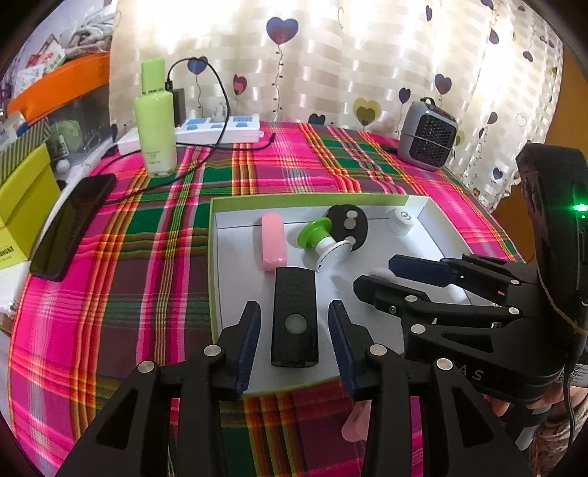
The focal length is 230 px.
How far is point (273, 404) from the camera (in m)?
0.113
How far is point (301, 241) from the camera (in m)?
0.179
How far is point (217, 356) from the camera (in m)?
0.073
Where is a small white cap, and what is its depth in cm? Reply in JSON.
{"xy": [401, 221], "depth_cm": 21.5}
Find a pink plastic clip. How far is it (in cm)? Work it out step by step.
Location: (274, 255)
Edge pixels: (262, 241), (285, 241)
Size in the image = 285 - 262 = 23 px
True size ~ 1.7 cm
Distance = focal length * true size / size in the image = 230 * 1.7 / 23 = 17.0 cm
